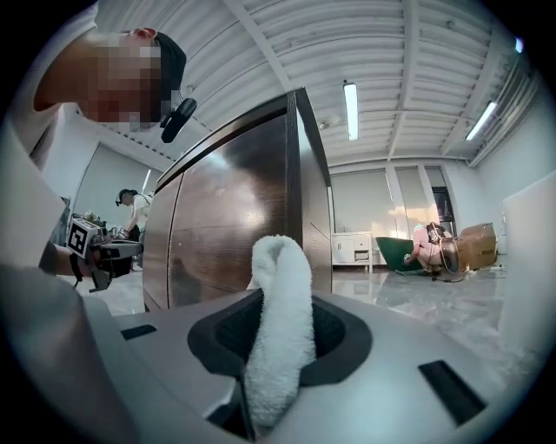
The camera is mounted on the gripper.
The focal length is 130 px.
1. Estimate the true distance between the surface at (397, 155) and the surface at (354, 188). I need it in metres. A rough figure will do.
around 1.51 m
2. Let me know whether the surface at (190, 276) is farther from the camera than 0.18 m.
yes
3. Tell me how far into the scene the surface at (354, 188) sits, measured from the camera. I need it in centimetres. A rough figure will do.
around 319 cm
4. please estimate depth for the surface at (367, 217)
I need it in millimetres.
around 2949 mm
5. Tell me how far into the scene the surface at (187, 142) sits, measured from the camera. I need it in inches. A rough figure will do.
around 100 in
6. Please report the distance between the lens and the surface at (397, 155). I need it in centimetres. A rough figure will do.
around 252 cm
